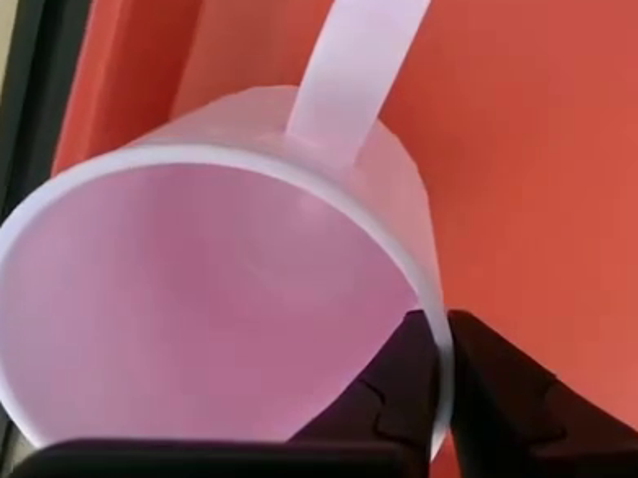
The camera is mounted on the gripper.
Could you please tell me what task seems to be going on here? The gripper seems to be grasping a cup by its rim, either to pick it up or to put it down.
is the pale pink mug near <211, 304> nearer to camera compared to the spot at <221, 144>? no
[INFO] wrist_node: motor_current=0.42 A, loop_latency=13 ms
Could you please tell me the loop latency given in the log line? 13 ms
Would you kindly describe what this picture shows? A close-up view shows a pale pink cup with a strip-like handle, its rim between dark gripper fingers, against a red-orange surface.
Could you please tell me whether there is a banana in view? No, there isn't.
